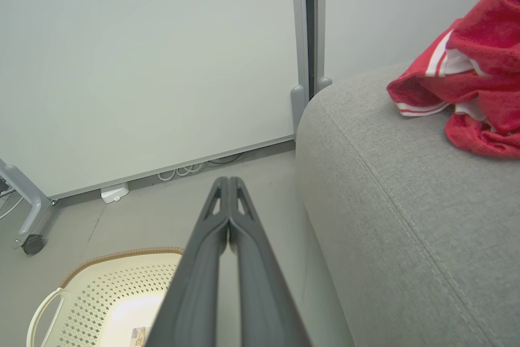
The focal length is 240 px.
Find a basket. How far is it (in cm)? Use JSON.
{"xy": [116, 289], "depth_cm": 52.5}
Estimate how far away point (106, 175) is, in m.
0.804
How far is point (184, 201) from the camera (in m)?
0.780
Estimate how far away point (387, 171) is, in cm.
23.9
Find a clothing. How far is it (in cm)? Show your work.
Pixel: (477, 97)
Endpoints: (463, 17), (463, 150)
Size in pixels = 150 − 17 = 133 px
Physical size ≈ 12.0 cm
Depth = focal length × physical size / size in pixels = 240 × 12.0 / 133 = 21.7 cm
